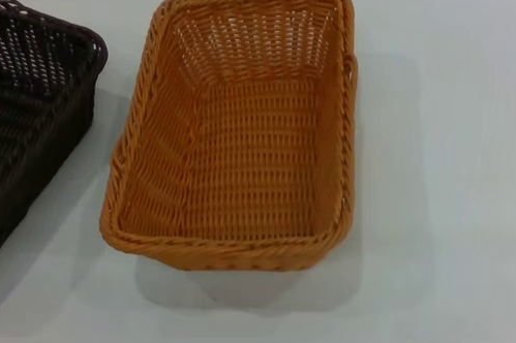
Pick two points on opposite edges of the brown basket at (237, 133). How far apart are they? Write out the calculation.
Real size ≈ 18.5 cm
Opposite edges: (126, 123), (353, 127)
Size in the image = sqrt((353 - 126)^2 + (127 - 123)^2) = 227 px
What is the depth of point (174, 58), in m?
0.59
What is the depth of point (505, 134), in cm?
56.7
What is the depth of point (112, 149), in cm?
61.6
